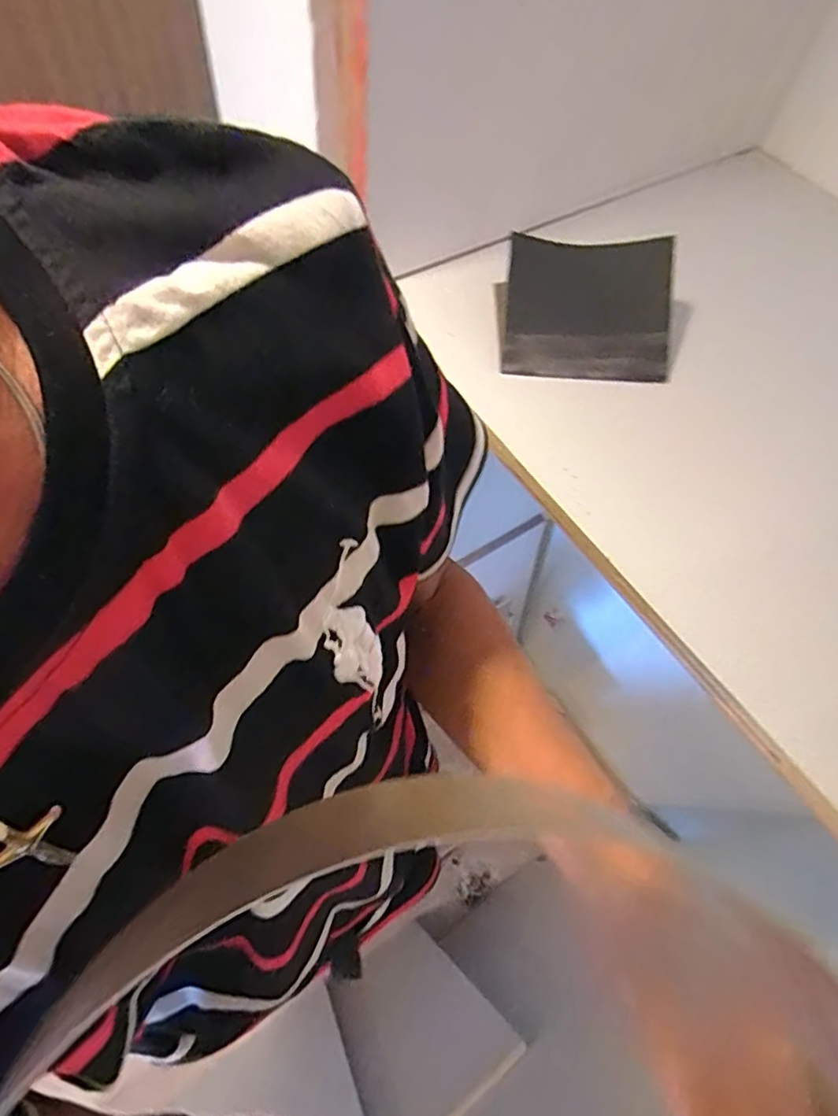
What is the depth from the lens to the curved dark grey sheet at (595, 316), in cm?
48.0
